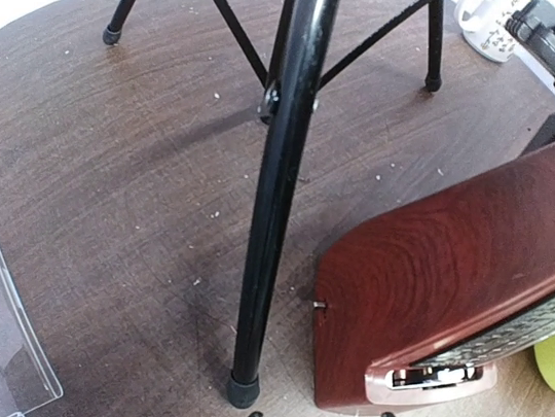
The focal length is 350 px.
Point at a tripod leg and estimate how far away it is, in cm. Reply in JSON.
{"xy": [315, 11], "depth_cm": 8.2}
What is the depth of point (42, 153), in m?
0.205
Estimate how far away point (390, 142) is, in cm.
29.2
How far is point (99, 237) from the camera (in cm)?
19.8
